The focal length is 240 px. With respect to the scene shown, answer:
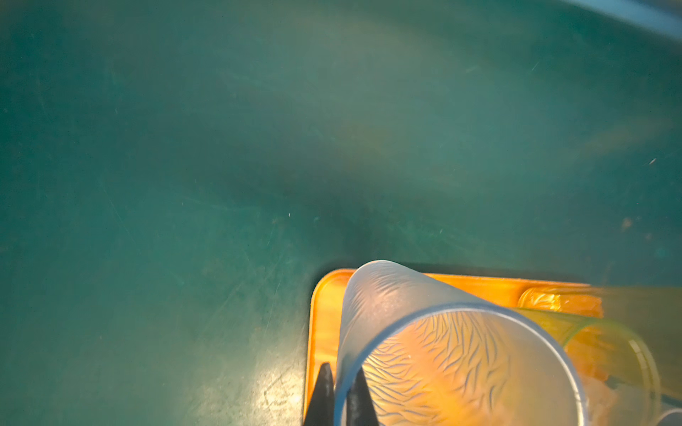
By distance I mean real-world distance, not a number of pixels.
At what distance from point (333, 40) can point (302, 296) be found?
27.8cm

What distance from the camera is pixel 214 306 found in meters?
0.242

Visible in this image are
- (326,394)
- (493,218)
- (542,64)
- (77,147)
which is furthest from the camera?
(542,64)

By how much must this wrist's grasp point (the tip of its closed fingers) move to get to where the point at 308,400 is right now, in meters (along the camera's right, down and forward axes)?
(-0.028, 0.111, 0.155)

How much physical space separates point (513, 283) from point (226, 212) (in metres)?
0.350

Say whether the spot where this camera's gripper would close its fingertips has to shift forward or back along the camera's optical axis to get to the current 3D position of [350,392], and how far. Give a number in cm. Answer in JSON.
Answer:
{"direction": "back", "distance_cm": 1.9}

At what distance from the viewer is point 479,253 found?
0.967 ft

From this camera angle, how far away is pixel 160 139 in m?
0.243

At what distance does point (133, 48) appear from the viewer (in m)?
0.244

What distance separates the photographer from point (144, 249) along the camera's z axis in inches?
9.25

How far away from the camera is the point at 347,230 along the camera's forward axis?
26.9cm

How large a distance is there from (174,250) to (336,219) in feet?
0.551

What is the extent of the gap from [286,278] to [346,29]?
0.281 metres

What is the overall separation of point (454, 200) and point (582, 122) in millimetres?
228

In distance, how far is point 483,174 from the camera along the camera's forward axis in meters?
0.302

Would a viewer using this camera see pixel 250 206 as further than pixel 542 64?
No

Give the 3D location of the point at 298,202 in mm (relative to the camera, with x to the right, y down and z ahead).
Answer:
(-41, -31, 262)

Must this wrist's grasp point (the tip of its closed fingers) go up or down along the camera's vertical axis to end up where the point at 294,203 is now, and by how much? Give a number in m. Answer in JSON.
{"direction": "up", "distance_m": 0.081}

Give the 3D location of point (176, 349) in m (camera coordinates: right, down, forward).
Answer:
(-0.157, 0.106, 0.234)

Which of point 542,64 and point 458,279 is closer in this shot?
point 458,279

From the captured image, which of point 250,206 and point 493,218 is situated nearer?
point 250,206

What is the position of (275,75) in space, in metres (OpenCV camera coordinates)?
(-0.068, -0.166, 0.266)

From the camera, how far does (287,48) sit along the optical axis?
0.271m

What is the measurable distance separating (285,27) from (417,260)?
0.961 ft

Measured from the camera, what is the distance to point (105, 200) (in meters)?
0.232

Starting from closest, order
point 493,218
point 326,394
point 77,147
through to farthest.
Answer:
point 326,394
point 77,147
point 493,218

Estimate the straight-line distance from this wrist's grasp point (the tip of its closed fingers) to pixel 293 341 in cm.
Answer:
17.3
